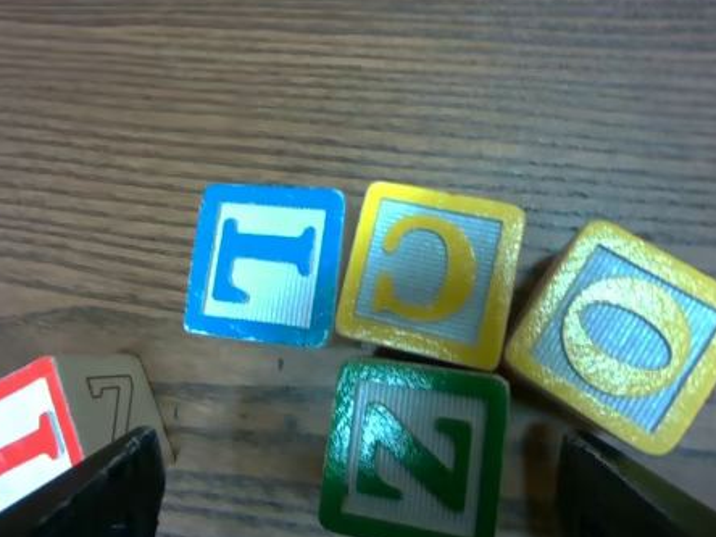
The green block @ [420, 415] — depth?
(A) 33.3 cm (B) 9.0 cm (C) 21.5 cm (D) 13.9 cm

B

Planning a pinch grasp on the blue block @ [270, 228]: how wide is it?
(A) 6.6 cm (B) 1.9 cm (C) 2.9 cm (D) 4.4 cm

C

